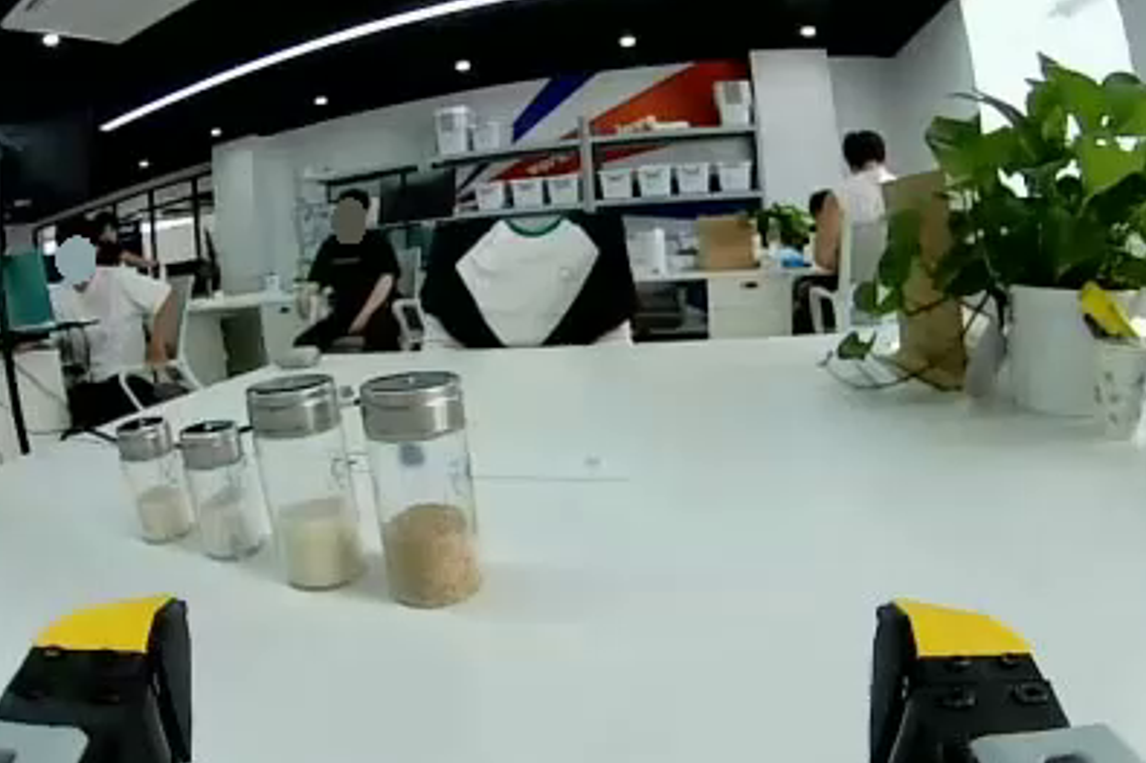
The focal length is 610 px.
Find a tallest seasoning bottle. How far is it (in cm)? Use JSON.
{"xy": [419, 488], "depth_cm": 29.9}
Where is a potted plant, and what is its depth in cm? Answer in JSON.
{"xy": [1051, 236], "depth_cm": 42.0}
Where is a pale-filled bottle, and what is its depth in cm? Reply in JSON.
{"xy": [308, 480], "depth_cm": 31.8}
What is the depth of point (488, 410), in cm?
71.9
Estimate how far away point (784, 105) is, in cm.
459.2
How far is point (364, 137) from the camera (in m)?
5.69
